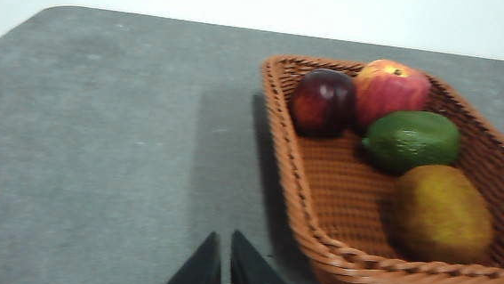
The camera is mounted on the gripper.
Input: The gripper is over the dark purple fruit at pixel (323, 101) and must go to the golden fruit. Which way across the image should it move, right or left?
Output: right
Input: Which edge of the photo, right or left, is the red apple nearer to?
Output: right
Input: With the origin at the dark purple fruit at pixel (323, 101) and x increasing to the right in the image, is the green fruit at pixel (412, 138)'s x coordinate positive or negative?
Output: positive
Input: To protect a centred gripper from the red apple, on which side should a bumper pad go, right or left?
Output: right
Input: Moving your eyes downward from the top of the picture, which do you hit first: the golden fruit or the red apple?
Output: the red apple
